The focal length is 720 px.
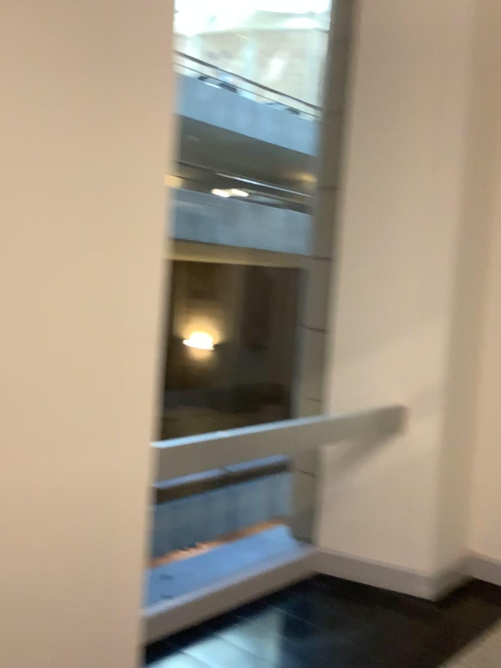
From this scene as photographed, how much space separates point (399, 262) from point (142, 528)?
6.99 ft

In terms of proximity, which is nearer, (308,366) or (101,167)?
(101,167)

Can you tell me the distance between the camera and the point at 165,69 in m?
2.11

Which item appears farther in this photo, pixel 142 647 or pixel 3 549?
pixel 142 647

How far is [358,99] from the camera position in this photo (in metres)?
3.81

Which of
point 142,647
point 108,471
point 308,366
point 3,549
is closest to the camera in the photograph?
point 3,549

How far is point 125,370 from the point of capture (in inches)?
83.5

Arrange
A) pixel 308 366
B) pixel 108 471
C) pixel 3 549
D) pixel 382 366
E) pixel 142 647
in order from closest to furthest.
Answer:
1. pixel 3 549
2. pixel 108 471
3. pixel 142 647
4. pixel 382 366
5. pixel 308 366

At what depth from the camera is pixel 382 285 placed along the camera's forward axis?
12.5 feet

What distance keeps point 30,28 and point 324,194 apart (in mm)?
2377

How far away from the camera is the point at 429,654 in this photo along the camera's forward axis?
312 centimetres

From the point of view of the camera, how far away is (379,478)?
3.85 m

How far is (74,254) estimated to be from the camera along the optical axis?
1.95 m

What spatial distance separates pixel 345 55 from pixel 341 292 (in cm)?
127

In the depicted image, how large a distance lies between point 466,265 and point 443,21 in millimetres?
1260

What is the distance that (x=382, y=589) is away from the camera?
3.75 meters

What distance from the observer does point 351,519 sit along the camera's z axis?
391cm

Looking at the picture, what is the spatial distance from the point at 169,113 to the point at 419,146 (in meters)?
1.94

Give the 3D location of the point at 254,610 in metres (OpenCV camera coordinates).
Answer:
(0.02, 1.28, 3.41)

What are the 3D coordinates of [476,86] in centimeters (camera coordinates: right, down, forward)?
(117, -128, 368)

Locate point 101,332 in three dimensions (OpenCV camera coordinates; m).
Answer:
(-0.42, 0.00, 2.04)

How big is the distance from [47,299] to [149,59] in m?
0.76

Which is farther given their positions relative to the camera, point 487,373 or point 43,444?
point 487,373
